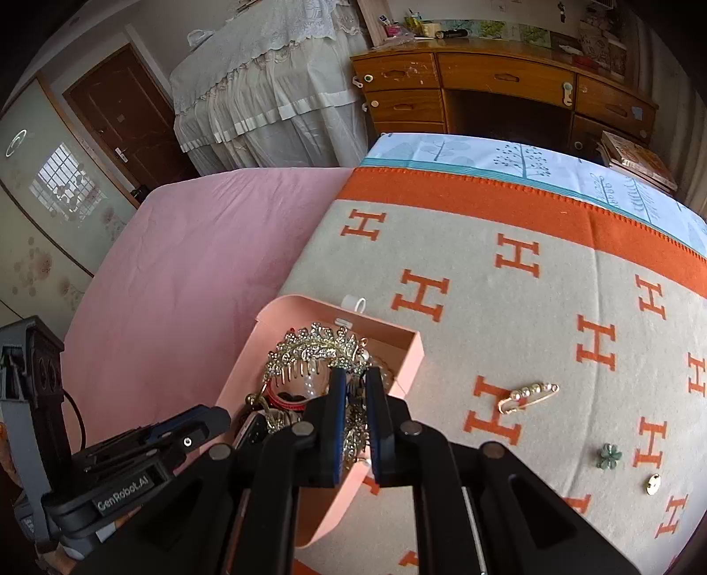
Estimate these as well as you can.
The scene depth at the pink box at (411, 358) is one hundred seventy-six millimetres.
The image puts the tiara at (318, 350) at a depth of one hundred thirty-one millimetres.
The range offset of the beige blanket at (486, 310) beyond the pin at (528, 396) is forty-five millimetres.
